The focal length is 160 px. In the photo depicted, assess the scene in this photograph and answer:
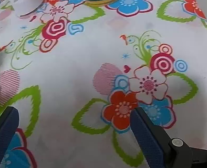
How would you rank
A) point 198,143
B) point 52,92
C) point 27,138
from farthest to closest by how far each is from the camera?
1. point 52,92
2. point 27,138
3. point 198,143

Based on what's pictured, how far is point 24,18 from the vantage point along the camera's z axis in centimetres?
27.0

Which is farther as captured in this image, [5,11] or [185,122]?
[5,11]

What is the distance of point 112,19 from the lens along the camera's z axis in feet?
0.725

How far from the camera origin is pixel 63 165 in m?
0.128

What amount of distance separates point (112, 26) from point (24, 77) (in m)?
0.137

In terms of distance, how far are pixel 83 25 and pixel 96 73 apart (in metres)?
0.090

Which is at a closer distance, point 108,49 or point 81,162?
point 81,162

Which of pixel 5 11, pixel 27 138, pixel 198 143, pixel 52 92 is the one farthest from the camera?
pixel 5 11

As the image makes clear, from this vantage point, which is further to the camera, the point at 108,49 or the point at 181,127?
the point at 108,49

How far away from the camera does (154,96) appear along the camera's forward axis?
0.151m

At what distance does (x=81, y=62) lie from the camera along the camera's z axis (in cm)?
18.8

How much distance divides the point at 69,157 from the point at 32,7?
274mm

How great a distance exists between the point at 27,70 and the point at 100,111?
0.113 metres

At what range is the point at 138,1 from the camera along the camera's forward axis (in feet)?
0.777

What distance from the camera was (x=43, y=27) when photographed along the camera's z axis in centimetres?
23.9

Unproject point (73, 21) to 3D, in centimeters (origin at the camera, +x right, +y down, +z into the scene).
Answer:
(-4.4, -9.5, 23.3)

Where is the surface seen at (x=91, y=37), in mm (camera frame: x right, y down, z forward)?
(-15, -61, 207)

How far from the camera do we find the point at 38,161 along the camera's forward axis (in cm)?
13.1

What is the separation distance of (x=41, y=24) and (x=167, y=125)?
23.9 cm

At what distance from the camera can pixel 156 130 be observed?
92mm

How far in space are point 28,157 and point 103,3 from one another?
9.57 inches

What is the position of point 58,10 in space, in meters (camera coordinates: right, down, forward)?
(-0.077, -0.133, 0.261)
